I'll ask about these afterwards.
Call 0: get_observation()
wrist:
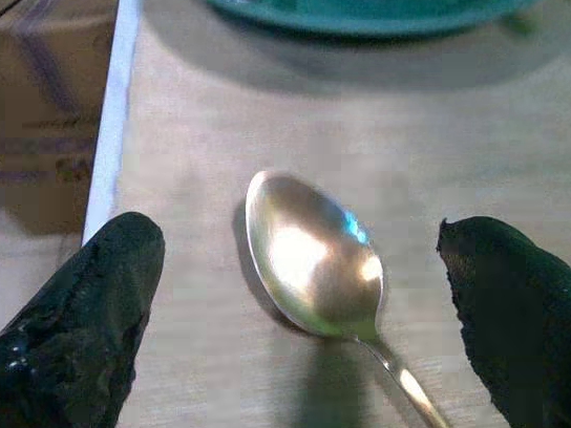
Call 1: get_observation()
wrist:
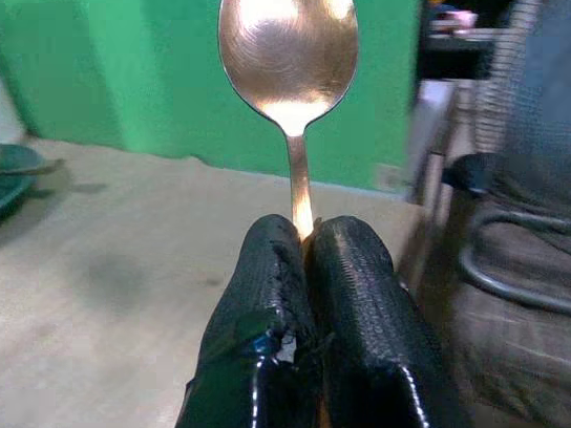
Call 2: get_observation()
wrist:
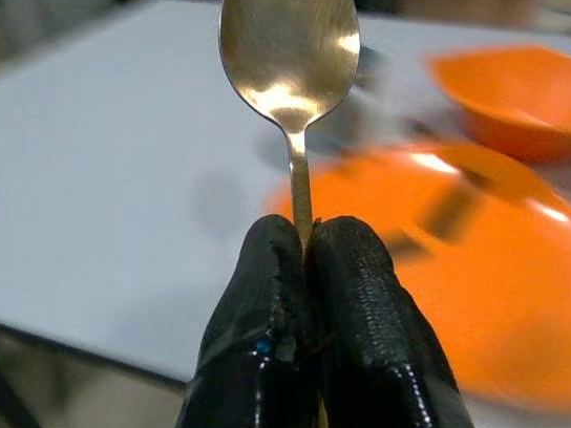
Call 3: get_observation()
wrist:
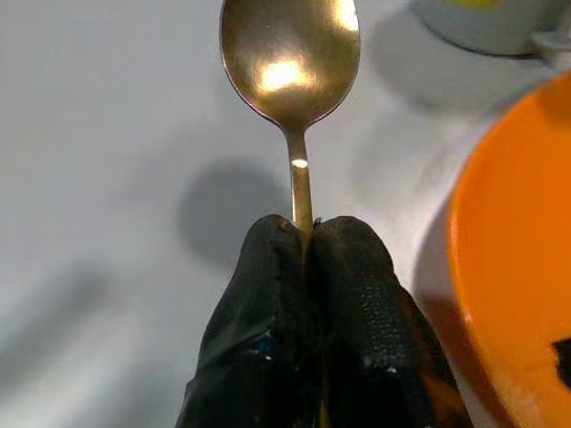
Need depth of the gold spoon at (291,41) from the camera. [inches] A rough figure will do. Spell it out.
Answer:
four inches
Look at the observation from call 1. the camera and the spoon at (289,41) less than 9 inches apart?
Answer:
yep
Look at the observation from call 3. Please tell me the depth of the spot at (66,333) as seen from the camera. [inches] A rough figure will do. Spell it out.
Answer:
five inches
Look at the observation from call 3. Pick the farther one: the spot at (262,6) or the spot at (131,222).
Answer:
the spot at (131,222)
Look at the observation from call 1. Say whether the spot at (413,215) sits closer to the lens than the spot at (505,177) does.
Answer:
yep
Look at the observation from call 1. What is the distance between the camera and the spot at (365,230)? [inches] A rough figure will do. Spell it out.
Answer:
three inches
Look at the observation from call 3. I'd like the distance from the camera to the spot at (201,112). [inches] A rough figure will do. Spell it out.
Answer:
seven inches
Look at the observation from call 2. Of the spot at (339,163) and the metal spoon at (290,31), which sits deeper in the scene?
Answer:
the spot at (339,163)
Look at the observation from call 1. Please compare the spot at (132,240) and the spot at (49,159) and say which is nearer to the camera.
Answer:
the spot at (132,240)
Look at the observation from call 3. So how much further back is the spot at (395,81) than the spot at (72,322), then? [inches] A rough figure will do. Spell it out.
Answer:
two inches
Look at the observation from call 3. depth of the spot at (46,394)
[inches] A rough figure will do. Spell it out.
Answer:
five inches
